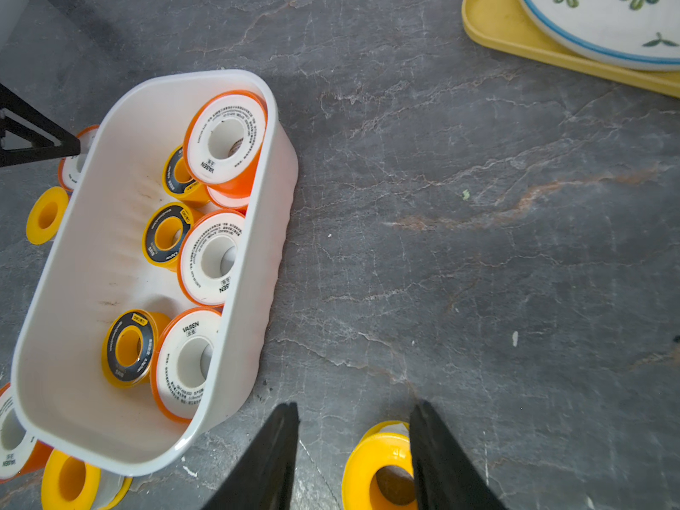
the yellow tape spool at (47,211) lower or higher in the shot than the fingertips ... Higher.
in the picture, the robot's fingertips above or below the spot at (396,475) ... Above.
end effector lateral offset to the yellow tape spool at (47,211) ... Left: 31.7 centimeters.
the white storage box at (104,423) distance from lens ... 19.7 centimeters.
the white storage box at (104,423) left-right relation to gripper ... Left.
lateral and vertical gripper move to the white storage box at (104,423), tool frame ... Left: 17.2 centimeters / down: 9.8 centimeters.
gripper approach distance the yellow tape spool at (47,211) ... 21.6 centimeters.
